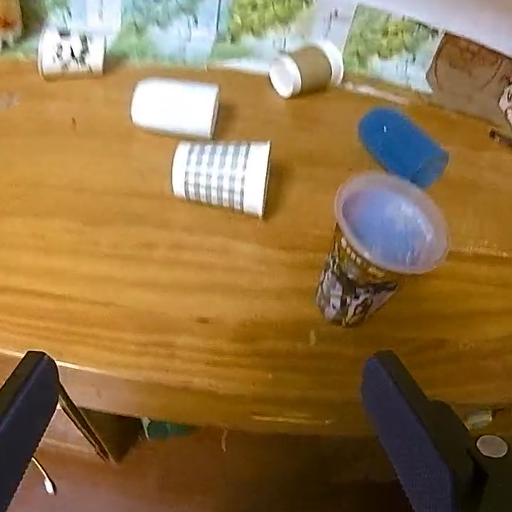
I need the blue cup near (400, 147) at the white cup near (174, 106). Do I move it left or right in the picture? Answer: left
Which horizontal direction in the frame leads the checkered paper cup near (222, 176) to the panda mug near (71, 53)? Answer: left
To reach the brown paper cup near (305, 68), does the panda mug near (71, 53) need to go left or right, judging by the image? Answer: right
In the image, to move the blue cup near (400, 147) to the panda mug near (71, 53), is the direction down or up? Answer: up
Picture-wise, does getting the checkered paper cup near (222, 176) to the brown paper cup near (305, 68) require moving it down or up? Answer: up
